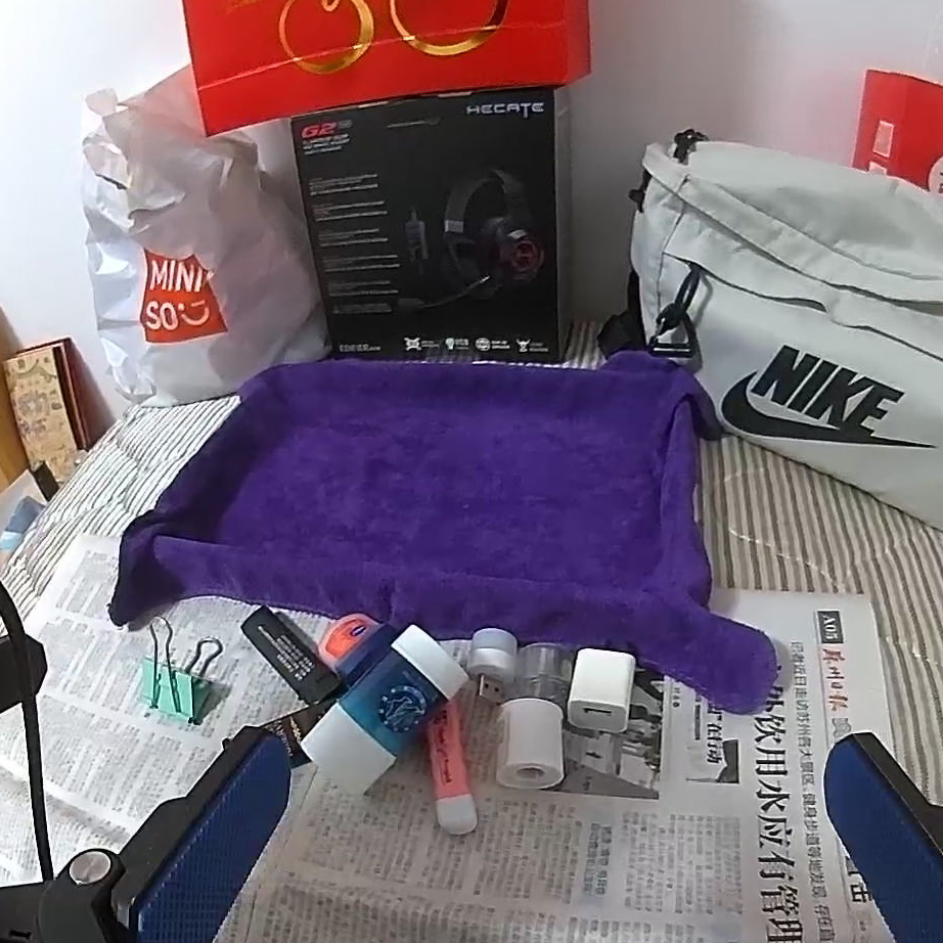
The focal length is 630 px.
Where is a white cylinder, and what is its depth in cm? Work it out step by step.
Location: (531, 723)
Edge pixels: (499, 743), (562, 743)
Size in the image = 562 - 499 = 63 px
Actual size: about 2.6 cm
Distance = focal length * actual size / size in the image = 630 * 2.6 / 63 = 26.0 cm
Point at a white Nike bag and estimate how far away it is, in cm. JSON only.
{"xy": [883, 335], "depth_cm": 32.8}
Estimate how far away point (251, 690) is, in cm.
30.1
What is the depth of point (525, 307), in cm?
48.4
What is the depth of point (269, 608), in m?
0.341
